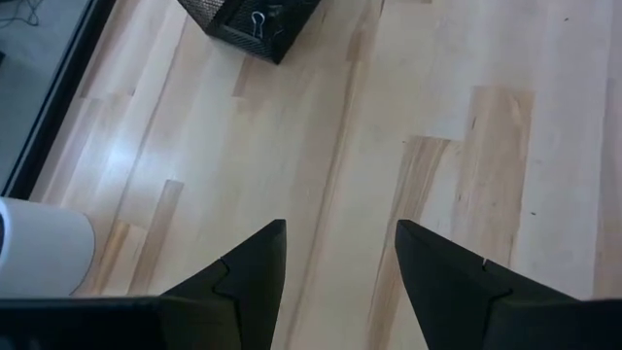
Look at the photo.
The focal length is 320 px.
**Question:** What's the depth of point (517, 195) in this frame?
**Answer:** 22.4 cm

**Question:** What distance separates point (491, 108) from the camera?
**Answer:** 24.4 cm

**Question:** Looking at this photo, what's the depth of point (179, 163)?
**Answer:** 30.7 cm

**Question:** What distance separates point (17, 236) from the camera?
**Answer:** 25.3 cm

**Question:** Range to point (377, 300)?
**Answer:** 23.0 cm

